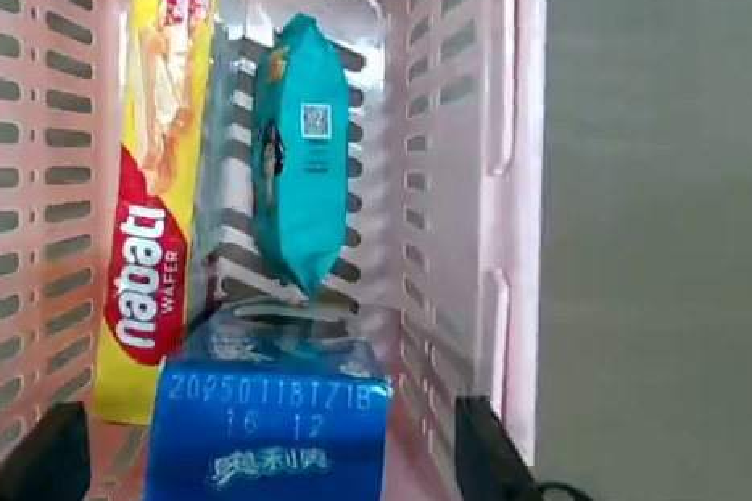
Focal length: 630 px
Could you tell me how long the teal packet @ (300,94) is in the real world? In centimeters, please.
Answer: Probably 11.8 centimeters.
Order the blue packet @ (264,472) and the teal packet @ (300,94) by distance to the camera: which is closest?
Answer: The blue packet is nearer.
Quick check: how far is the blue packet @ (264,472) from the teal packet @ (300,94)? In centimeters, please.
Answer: Around 16.5 centimeters, point to point.
